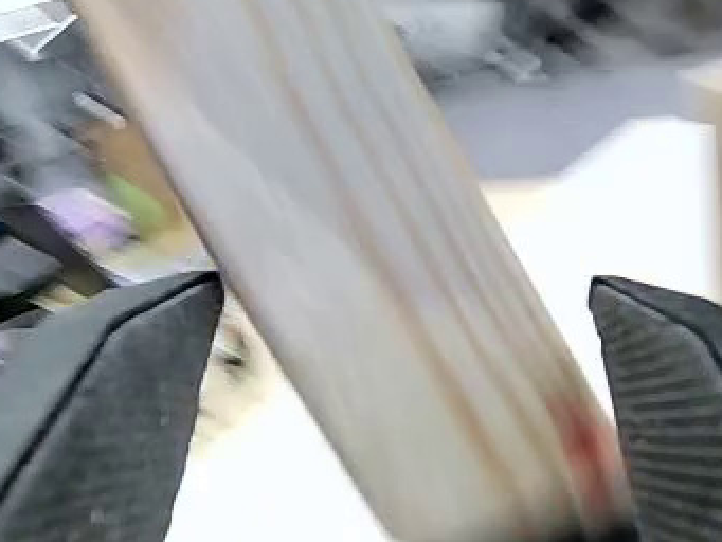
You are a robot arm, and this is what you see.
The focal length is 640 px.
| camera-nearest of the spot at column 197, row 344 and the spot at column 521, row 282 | The spot at column 197, row 344 |
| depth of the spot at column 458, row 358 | 11.3cm |
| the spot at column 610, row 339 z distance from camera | 9.3cm |
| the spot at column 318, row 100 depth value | 11.2cm |
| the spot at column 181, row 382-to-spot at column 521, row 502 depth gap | 2.3cm |
